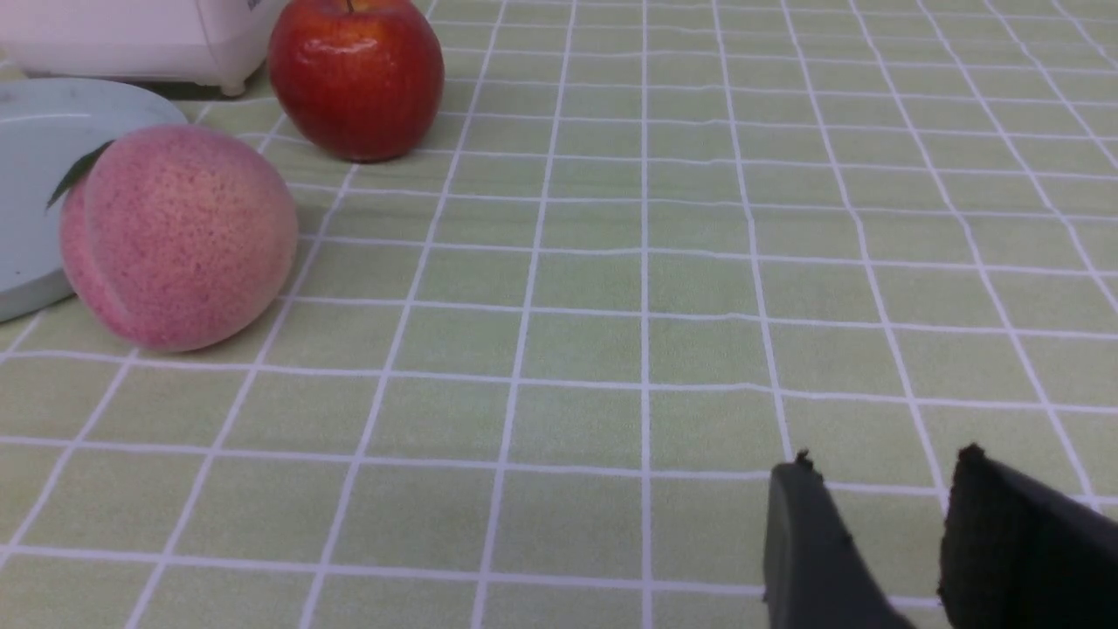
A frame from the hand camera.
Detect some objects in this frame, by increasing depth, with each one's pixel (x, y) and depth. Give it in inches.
pink peach: [178, 238]; 10.2 in
red apple: [361, 80]; 13.8 in
white plate: [47, 125]; 16.1 in

